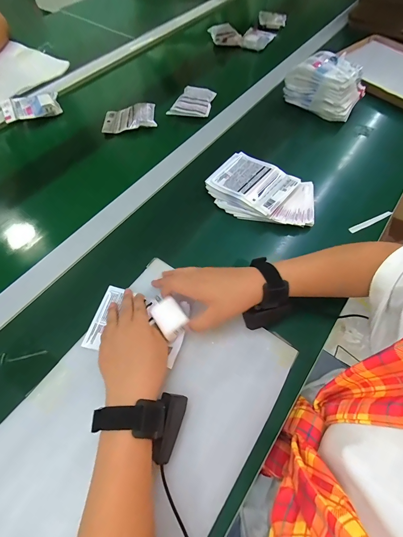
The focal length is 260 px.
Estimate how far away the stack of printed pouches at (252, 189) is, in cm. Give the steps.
Endpoints: (206, 179), (314, 223)
Physical size ~ 22.5 cm
Apparent size = sqrt((314 - 206)**2 + (223 - 179)**2) = 117 px
Depth = focal length * physical size / apparent size = 260 * 22.5 / 117 = 50.0 cm
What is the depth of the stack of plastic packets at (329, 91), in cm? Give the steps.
Endpoints: (293, 69), (359, 100)
Physical size ~ 18.2 cm
Apparent size = sqrt((359 - 293)**2 + (100 - 69)**2) = 73 px
Depth = focal length * physical size / apparent size = 260 * 18.2 / 73 = 64.8 cm
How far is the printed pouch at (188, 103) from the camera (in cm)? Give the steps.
Endpoints: (166, 114), (216, 93)
Physical size ~ 13.9 cm
Apparent size = sqrt((216 - 166)**2 + (114 - 93)**2) = 54 px
Depth = focal length * physical size / apparent size = 260 * 13.9 / 54 = 66.9 cm
